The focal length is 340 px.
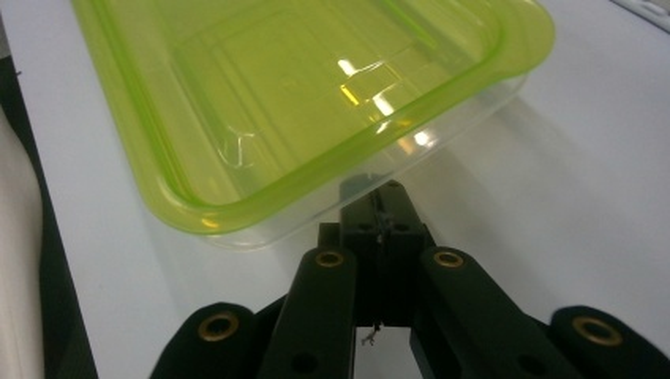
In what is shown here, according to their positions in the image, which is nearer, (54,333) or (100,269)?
(100,269)

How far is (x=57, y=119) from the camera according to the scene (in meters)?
0.165

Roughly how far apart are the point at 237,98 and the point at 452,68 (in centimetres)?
9.6

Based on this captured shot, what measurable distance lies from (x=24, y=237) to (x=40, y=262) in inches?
0.63

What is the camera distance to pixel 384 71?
0.148 meters

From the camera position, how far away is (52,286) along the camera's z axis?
178 mm

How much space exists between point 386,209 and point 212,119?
0.355ft

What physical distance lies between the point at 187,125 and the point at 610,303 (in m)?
0.177

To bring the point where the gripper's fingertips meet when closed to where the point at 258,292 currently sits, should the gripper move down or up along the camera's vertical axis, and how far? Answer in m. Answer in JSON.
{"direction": "down", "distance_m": 0.029}

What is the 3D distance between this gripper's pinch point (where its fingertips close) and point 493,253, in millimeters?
47

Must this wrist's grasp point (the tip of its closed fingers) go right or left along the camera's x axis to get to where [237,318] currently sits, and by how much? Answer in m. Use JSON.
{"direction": "left", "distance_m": 0.026}

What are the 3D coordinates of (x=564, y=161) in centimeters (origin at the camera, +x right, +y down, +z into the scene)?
(8.4, -1.0, 12.5)

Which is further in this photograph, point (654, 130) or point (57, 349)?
point (57, 349)

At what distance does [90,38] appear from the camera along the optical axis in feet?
0.611

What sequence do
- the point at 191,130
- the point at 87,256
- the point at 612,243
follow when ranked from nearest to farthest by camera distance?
the point at 612,243
the point at 87,256
the point at 191,130

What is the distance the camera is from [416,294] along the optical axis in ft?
0.245

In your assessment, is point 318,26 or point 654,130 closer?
point 654,130

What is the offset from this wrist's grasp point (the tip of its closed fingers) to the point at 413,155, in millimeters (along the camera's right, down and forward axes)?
(18, -18, 4)

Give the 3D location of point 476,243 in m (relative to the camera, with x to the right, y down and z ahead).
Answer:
(0.048, 0.019, 0.116)

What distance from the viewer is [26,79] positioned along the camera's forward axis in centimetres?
18.0

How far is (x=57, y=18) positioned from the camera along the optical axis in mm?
198

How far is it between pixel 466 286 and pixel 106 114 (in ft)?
0.573

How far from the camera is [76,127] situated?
6.36 inches

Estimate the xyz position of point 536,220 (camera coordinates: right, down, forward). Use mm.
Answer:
(69, 11, 117)

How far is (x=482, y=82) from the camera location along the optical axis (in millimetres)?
122

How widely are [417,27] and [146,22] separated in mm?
146

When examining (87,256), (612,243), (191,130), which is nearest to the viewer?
(612,243)
